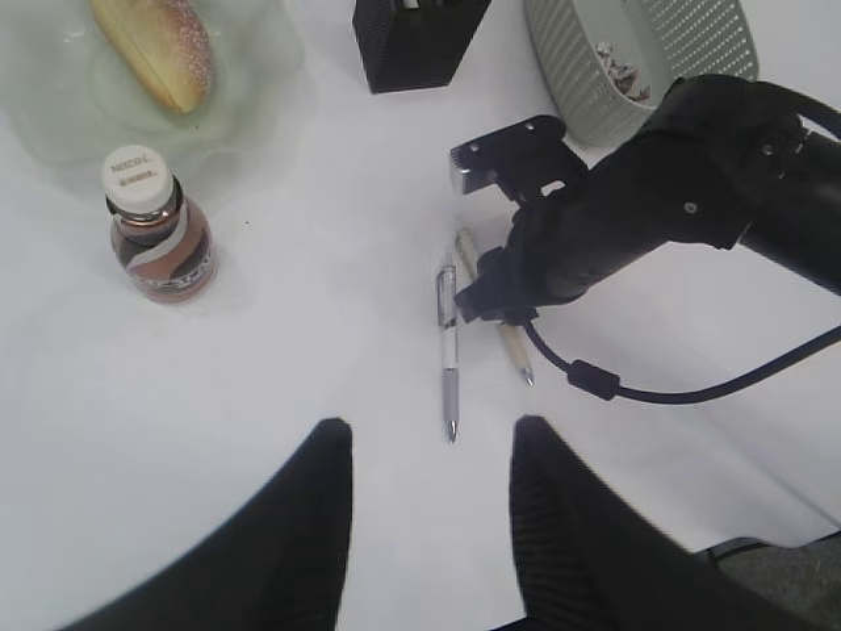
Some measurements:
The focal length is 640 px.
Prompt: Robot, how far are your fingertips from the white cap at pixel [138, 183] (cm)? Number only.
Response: 26.1

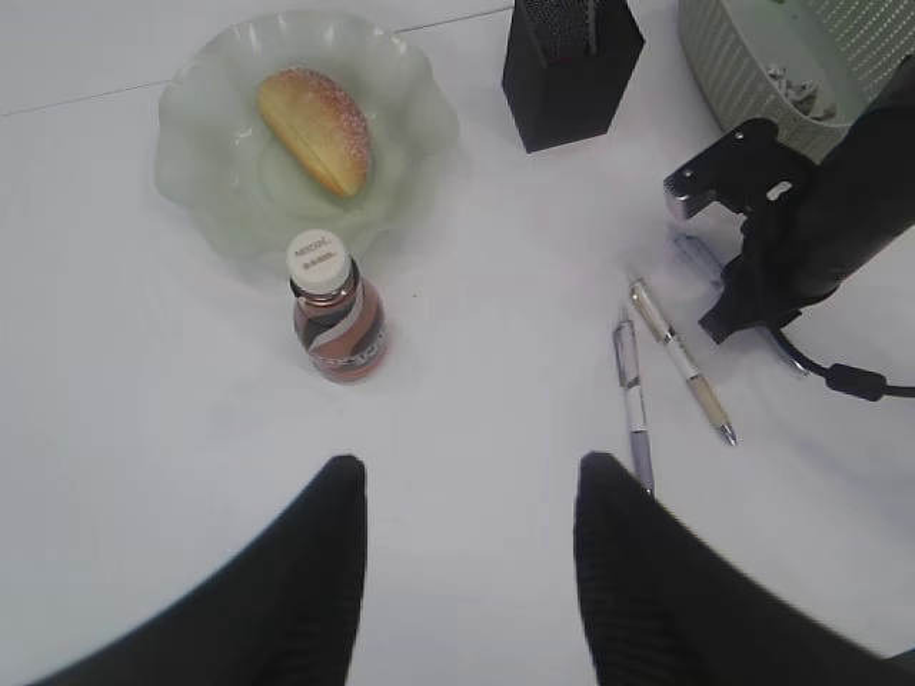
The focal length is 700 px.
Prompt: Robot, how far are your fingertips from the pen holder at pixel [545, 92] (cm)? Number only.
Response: 43.3

